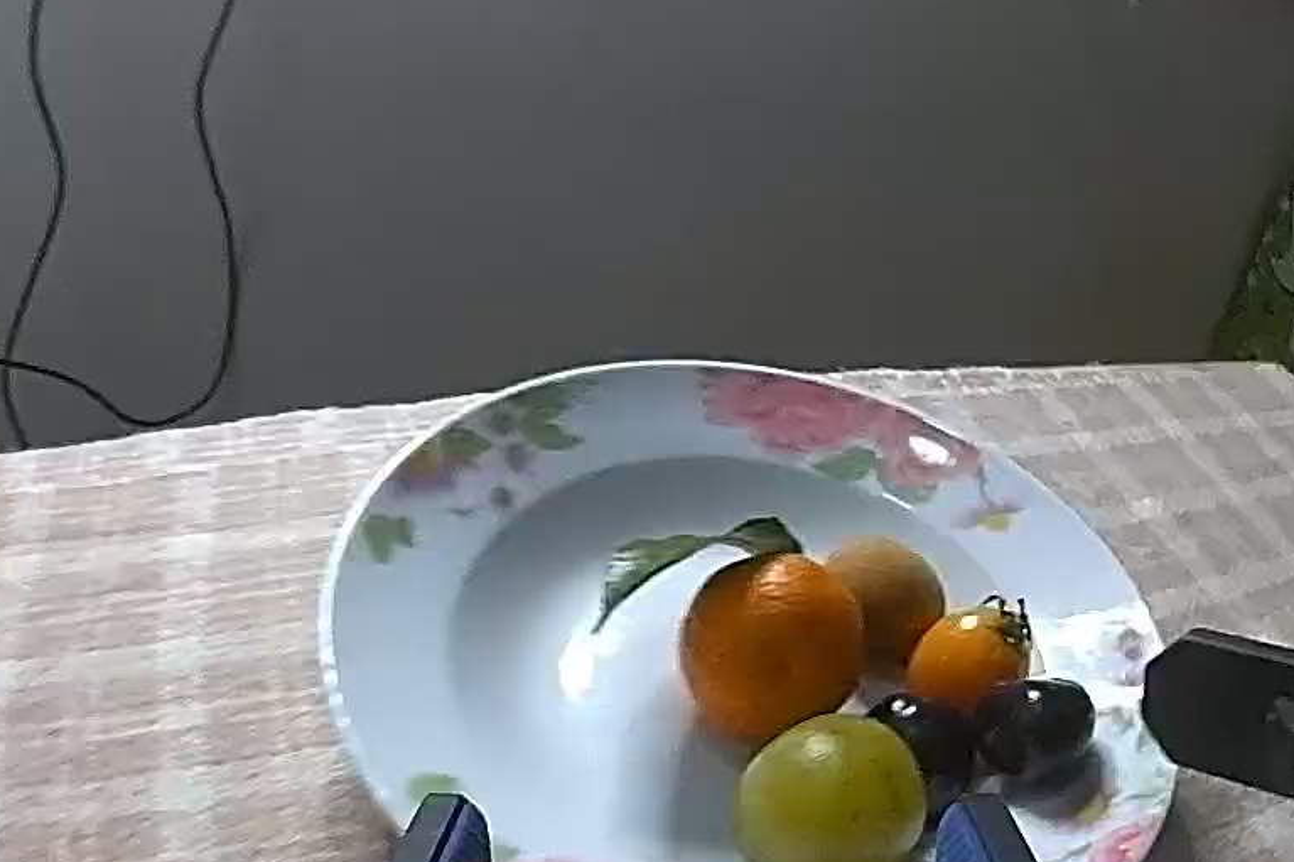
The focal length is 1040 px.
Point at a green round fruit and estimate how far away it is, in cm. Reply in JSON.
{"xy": [832, 802], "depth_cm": 17.1}
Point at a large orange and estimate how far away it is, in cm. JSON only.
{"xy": [776, 626], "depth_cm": 19.3}
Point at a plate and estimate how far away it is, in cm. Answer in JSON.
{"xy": [466, 665], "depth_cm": 20.2}
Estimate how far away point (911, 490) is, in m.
0.260
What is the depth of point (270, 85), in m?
0.446
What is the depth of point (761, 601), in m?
0.194
